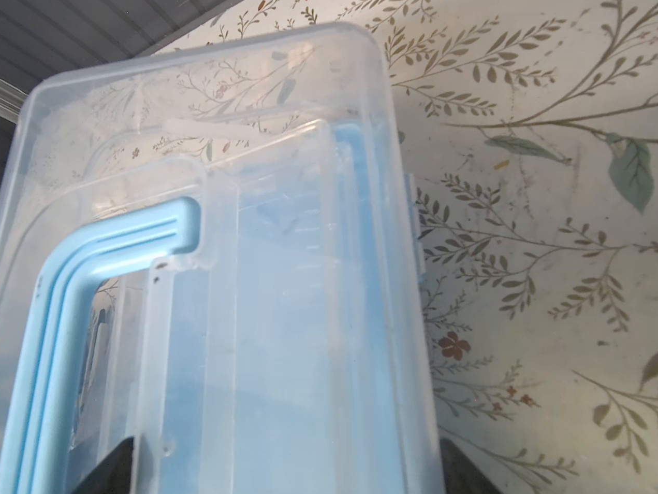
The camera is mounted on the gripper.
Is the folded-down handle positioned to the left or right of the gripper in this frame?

I'm going with left.

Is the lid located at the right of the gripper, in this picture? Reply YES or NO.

NO

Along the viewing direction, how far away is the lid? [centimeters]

Roughly 10.3 centimeters from the viewpoint.

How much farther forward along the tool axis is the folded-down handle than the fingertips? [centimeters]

3.4 centimeters or so.

